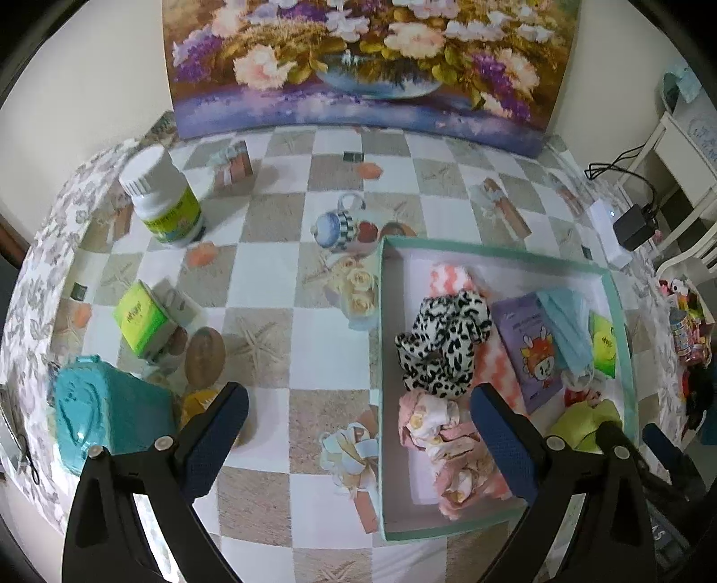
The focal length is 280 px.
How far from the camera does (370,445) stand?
0.627 ft

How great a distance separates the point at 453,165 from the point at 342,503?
39.0 cm

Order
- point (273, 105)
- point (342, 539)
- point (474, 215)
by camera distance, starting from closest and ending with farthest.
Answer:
1. point (342, 539)
2. point (474, 215)
3. point (273, 105)

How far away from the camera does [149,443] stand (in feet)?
0.44

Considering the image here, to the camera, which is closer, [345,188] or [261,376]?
[261,376]

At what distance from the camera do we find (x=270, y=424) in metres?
0.19

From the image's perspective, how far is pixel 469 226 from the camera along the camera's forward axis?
0.27 meters

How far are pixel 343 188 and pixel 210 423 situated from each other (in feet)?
0.88

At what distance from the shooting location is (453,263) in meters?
0.25

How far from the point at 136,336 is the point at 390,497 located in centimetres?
24.9

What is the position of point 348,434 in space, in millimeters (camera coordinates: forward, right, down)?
(193, -7, 96)

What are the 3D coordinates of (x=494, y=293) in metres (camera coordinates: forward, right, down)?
(0.240, 0.132, -0.014)

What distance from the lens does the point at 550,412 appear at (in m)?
0.20

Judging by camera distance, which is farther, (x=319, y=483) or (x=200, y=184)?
(x=200, y=184)

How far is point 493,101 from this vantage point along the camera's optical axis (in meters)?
0.28

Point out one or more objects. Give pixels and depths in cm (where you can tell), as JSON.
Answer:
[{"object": "green-rimmed box", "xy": [617, 311]}, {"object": "pink floral cloth", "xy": [442, 442], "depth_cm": 15.8}]

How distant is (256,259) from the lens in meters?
0.24

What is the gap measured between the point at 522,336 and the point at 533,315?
0.085 ft
